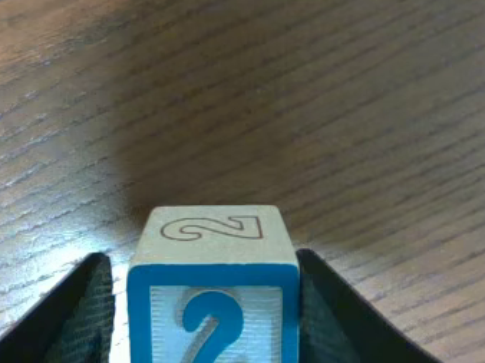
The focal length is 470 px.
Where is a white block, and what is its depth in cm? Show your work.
Position in the image: (214, 269)
Edge pixels: (128, 291), (297, 291)
Span in the image = 297 − 128 = 169 px
Real span ≈ 2.9 cm
Distance from the camera = focal length × real span / span in the image = 470 × 2.9 / 169 = 8.1 cm
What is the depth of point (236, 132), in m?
0.105
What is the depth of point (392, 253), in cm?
10.7
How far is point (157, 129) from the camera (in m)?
0.106
